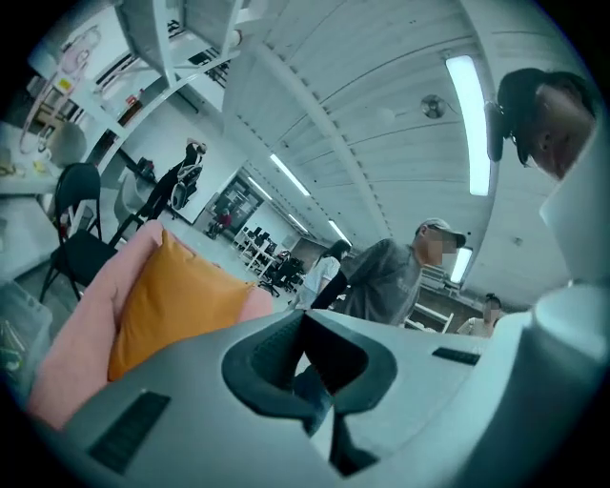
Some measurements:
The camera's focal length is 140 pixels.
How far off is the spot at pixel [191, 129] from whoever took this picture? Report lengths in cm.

266.0

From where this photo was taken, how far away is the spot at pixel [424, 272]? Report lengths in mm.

2981

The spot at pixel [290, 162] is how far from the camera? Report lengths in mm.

3269

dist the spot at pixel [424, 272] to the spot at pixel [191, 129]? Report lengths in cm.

719.0

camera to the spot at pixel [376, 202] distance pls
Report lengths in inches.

102.0

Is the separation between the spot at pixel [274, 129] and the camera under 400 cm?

Yes

